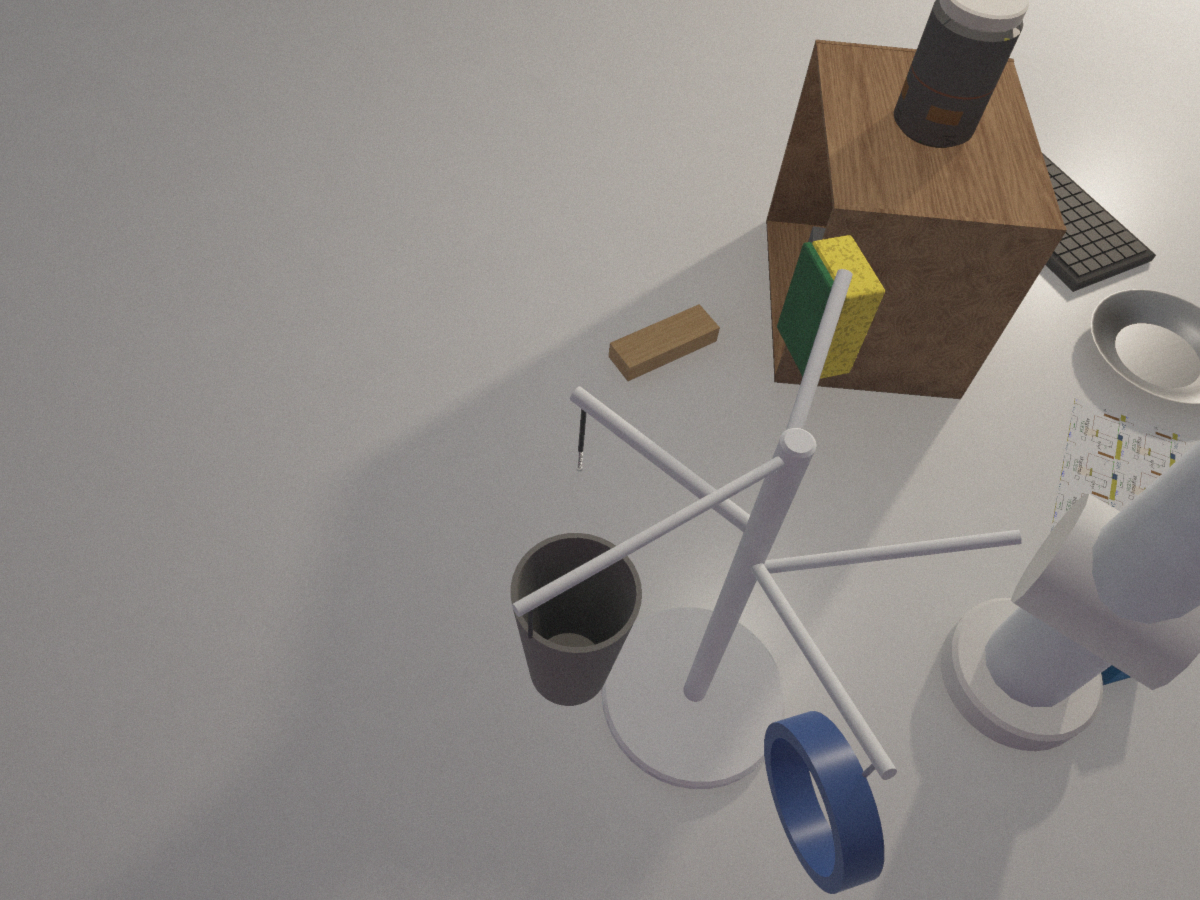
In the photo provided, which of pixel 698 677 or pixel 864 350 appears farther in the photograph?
pixel 864 350

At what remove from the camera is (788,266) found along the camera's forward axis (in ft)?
3.630

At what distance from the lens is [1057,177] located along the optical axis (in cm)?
121.2

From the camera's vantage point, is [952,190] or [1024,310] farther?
[1024,310]

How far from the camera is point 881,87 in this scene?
91.7 cm

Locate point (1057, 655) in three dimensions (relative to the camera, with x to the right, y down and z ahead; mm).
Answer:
(349, 157, 720)

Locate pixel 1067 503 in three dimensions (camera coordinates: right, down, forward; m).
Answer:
(0.470, 0.054, 0.949)

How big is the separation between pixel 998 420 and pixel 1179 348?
0.853 ft

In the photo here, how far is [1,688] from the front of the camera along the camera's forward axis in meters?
0.778

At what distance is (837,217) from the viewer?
821mm

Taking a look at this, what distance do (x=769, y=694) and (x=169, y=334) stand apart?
71.1 centimetres

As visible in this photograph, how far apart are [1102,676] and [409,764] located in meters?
0.605

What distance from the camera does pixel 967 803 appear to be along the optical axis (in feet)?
2.543

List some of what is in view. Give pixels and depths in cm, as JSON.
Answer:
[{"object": "sponge", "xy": [815, 298], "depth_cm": 63.7}, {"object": "plate", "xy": [1151, 341], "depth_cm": 107.7}]

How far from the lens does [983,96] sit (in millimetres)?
824

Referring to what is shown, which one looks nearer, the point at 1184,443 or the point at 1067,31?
the point at 1184,443

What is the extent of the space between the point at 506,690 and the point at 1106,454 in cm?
66.7

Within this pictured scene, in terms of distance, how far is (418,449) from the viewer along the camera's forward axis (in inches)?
36.84
